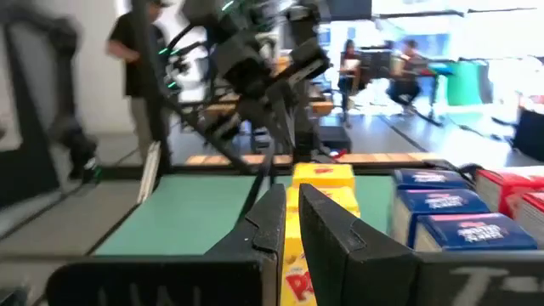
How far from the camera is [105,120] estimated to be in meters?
3.660

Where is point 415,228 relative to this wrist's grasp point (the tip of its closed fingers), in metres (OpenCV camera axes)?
(0.118, 0.050, 0.133)

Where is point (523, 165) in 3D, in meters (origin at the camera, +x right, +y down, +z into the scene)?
(2.294, 0.131, 2.473)

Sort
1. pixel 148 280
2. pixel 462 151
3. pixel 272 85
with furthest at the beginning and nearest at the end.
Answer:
pixel 462 151 → pixel 272 85 → pixel 148 280

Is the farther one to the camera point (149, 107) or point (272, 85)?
point (149, 107)

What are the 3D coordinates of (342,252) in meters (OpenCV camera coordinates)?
(0.016, 0.022, 0.060)

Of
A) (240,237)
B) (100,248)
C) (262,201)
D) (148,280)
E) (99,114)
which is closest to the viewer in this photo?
(148,280)

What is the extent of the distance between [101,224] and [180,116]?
11.17 inches

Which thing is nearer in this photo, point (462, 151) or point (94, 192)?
point (94, 192)

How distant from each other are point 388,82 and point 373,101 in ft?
1.008

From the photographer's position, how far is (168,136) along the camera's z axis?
67.5 centimetres

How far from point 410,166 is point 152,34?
0.692m

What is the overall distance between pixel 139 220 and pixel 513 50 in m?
5.201

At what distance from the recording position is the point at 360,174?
26.64 inches

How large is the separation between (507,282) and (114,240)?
56.2cm

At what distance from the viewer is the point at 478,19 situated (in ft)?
12.535

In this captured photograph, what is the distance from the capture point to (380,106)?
3.894m

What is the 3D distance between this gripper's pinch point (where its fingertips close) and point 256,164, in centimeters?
63.1

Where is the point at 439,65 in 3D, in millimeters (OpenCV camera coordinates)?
(2381, -1187, 3831)

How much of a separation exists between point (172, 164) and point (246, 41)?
47.1 centimetres

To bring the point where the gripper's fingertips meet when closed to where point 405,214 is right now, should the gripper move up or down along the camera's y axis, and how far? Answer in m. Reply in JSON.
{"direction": "down", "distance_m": 0.040}

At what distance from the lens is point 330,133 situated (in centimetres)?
202.5

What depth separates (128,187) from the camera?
0.690 metres

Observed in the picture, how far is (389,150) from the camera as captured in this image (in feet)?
9.537

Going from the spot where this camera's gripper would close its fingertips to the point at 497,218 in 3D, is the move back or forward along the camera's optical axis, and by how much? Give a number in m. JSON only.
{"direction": "forward", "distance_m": 0.115}

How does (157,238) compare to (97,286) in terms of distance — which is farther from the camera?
(157,238)

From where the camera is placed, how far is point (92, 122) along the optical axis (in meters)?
3.678
